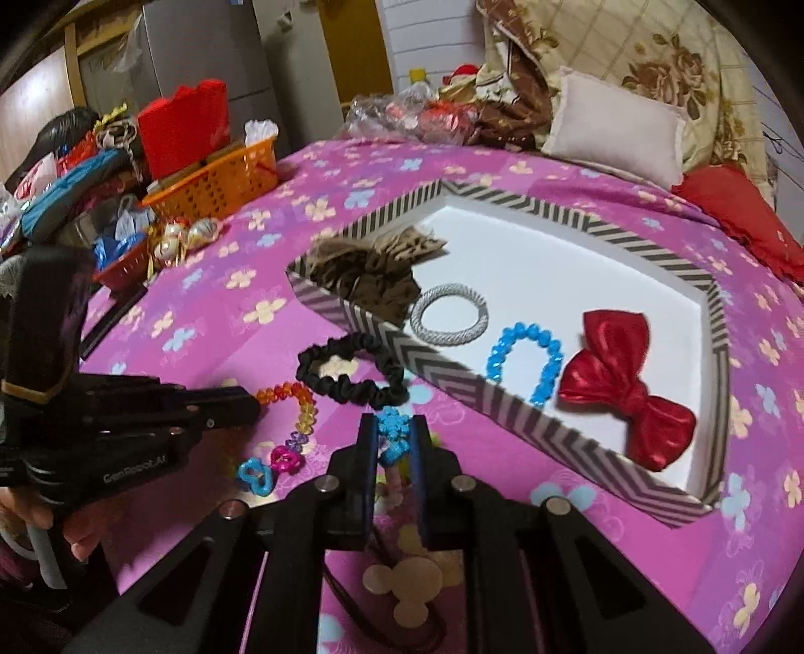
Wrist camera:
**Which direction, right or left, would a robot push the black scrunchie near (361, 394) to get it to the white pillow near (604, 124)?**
Right.

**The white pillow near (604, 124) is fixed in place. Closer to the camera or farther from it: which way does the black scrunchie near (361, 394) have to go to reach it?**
Farther.

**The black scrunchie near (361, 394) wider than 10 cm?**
No.

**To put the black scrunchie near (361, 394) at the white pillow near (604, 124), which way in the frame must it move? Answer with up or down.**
Up.

